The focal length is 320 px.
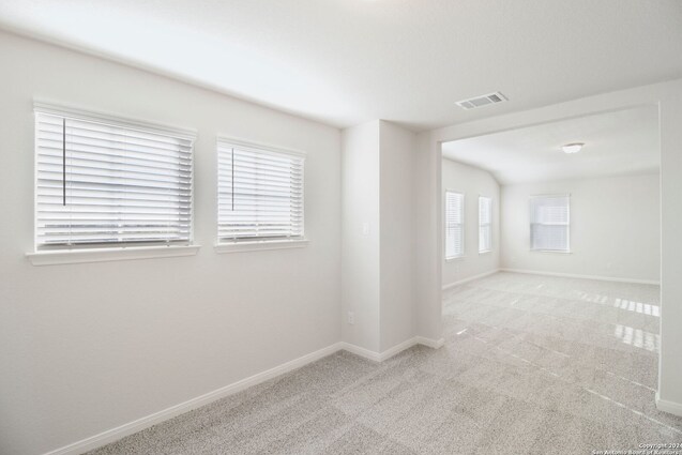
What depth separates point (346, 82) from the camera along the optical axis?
8.13ft

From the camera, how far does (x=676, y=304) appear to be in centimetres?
239

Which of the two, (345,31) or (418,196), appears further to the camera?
(418,196)

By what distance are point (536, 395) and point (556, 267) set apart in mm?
6767

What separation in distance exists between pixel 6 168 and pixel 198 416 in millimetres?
2005

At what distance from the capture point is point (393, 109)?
307 centimetres

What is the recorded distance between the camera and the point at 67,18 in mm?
1720

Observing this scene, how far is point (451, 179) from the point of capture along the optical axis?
6749 millimetres

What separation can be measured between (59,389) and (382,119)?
329cm

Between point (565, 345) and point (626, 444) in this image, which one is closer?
point (626, 444)

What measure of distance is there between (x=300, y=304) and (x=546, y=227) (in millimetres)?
7698

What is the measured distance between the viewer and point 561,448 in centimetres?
203

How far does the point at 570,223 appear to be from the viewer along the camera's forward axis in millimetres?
8028

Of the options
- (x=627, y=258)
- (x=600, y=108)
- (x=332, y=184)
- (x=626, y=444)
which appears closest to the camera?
(x=626, y=444)

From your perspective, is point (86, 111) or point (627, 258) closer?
point (86, 111)

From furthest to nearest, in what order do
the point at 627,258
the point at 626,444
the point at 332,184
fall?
1. the point at 627,258
2. the point at 332,184
3. the point at 626,444

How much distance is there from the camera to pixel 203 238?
2.61 m

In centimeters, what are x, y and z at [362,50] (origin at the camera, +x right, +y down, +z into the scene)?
(13, -110, 203)

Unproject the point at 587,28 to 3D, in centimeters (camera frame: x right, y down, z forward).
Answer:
(135, -109, 177)

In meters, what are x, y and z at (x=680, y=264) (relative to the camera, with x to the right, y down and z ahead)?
(2.48, 0.27, 2.36)

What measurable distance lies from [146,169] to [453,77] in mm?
2323

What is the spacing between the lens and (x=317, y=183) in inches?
135

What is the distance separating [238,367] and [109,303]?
115 centimetres
